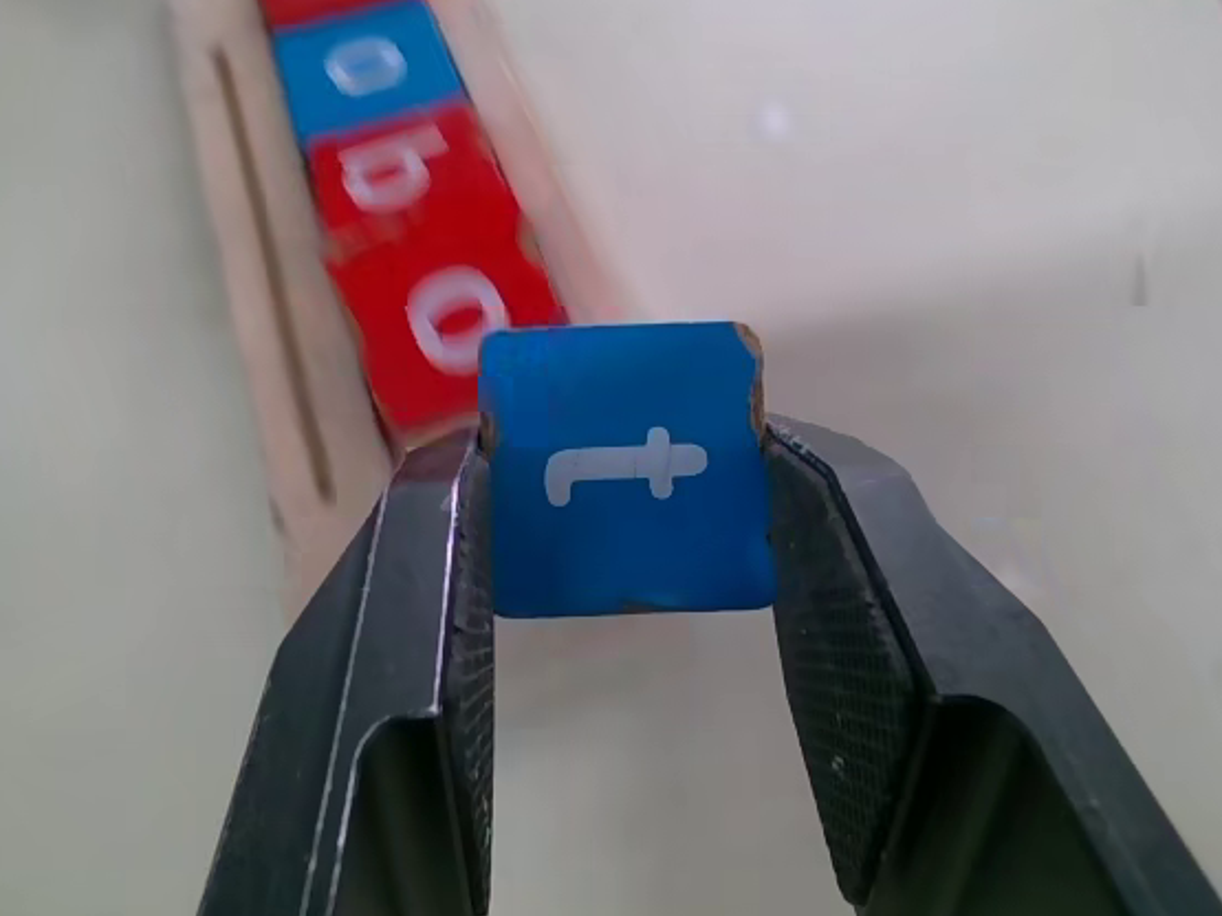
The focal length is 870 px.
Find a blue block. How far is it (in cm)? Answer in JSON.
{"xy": [628, 478], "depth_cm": 9.5}
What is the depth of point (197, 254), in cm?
16.0
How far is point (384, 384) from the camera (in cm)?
13.0
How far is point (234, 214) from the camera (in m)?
0.157
